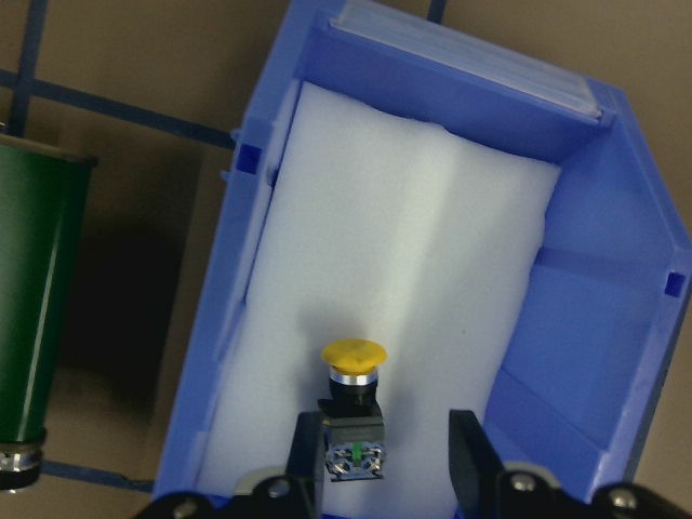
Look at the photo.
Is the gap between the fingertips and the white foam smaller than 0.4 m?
Yes.
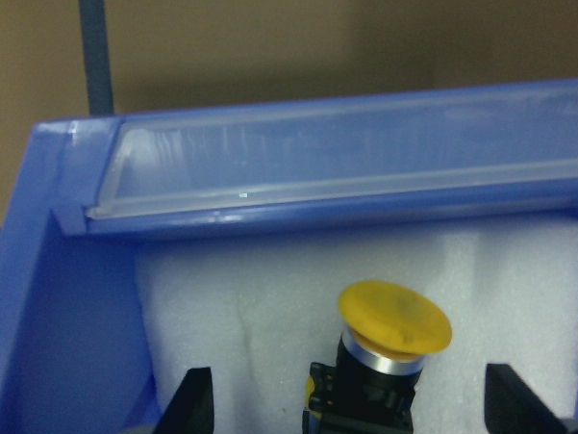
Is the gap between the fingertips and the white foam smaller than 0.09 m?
Yes.
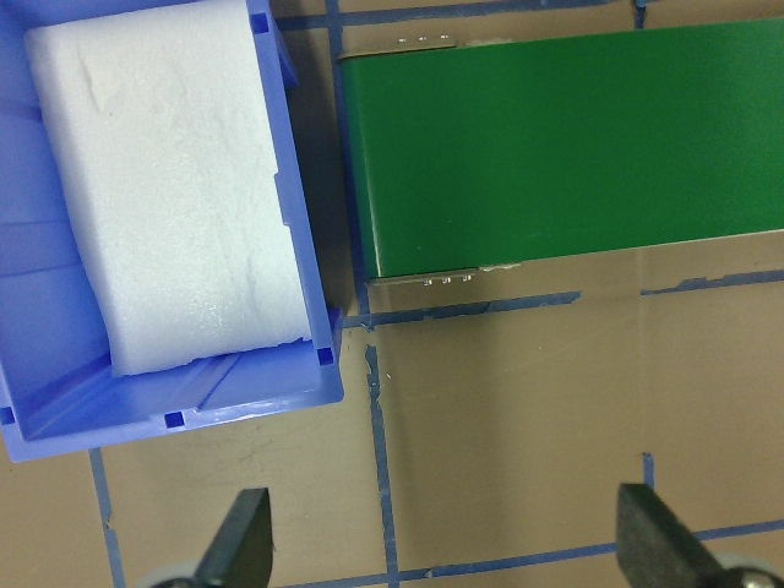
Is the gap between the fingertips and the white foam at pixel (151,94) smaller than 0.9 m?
Yes.
